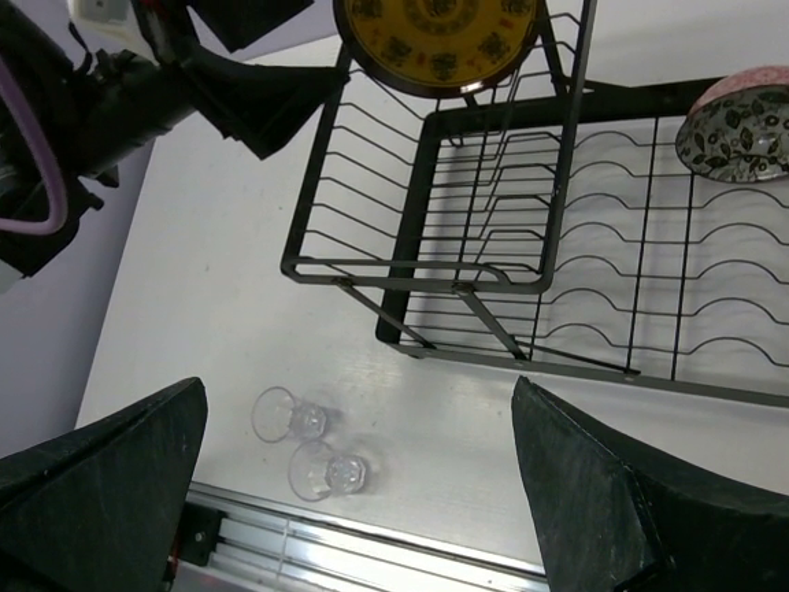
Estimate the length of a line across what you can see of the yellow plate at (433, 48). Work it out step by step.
Physical size ≈ 13.8 cm
Edges: (349, 48), (529, 48)
Apparent size = 529 − 349 = 180 px
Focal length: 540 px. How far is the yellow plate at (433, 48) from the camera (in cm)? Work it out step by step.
Depth = focal length × physical size ÷ apparent size = 540 × 13.8 ÷ 180 = 41.4 cm
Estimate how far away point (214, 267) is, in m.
0.825
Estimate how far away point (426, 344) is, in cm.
55.1
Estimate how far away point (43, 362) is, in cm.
87.5
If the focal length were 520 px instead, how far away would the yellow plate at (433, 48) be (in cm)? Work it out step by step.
Depth = focal length × physical size ÷ apparent size = 520 × 13.8 ÷ 180 = 39.9 cm
